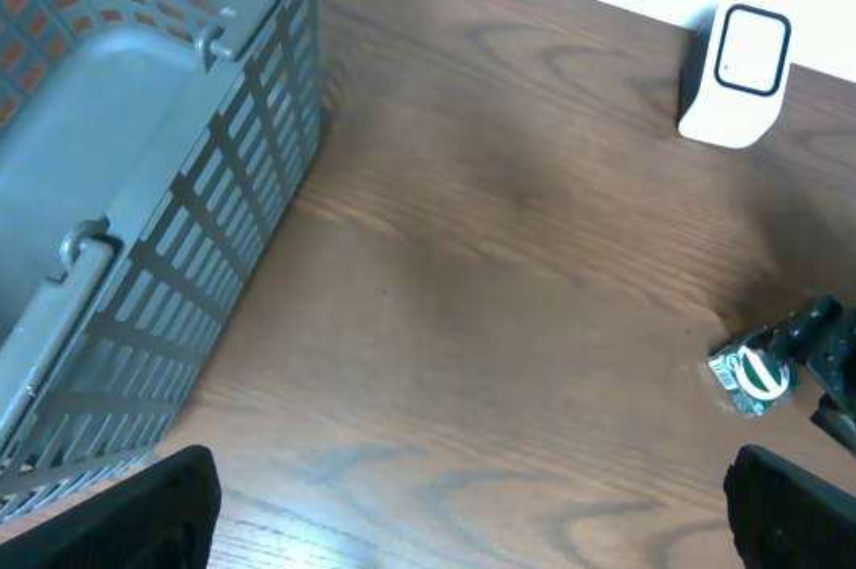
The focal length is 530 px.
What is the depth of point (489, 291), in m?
0.507
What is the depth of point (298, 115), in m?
0.390
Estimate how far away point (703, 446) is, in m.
0.496
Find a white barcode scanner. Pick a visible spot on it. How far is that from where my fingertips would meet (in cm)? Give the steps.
Where the fingertips would meet: pixel (462, 476), depth: about 9.5 cm
White barcode scanner: pixel (735, 71), depth: about 52.8 cm
Ahead = object depth - fingertip depth = 52.8 - 9.5 = 43.3 cm
Right of the fingertips: about 27.2 cm
Down from the fingertips: about -25.5 cm
Total distance = sqrt(ahead^2 + right^2 + down^2) = sqrt(43.3^2 + 27.2^2 + (-25.5)^2) = 57.1 cm
